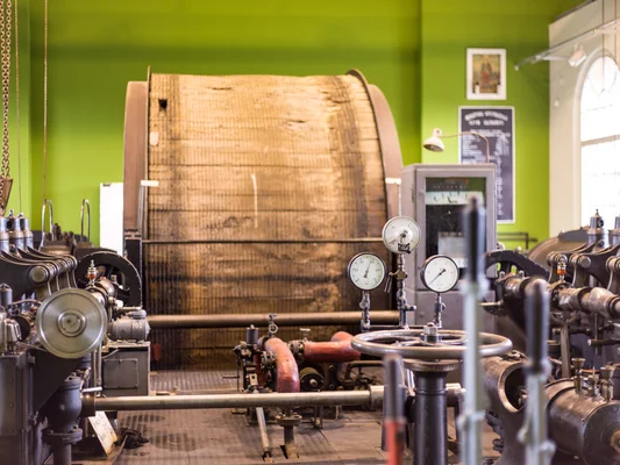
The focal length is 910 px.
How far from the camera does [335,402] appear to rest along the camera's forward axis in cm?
435

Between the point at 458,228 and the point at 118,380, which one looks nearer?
the point at 118,380

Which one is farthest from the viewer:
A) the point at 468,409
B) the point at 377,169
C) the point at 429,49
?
the point at 429,49

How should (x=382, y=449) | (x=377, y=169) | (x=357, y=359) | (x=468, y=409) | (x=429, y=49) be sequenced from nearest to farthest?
(x=468, y=409), (x=382, y=449), (x=357, y=359), (x=377, y=169), (x=429, y=49)

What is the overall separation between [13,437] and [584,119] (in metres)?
9.56

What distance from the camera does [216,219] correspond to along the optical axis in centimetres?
670

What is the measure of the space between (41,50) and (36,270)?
8.48m

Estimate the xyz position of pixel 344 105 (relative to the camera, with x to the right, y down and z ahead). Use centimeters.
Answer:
(29, -106, 751)

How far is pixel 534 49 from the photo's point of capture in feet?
40.4

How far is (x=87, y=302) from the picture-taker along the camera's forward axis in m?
3.52

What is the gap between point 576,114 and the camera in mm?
11658

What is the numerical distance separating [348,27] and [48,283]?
879 centimetres

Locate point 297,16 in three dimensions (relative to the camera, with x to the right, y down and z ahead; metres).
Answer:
(-0.17, -2.86, 12.01)

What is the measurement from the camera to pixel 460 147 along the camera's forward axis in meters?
12.0

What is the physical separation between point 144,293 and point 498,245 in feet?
8.39

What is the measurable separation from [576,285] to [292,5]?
26.8ft

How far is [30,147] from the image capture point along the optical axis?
11.6 meters

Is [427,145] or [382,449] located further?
[427,145]

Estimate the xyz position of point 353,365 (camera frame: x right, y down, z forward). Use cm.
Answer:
(27, 84, 573)

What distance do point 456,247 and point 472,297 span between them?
5.51m

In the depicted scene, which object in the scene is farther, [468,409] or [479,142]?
[479,142]

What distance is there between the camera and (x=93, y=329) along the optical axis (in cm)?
354

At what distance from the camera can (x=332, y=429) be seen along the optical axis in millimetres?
5147
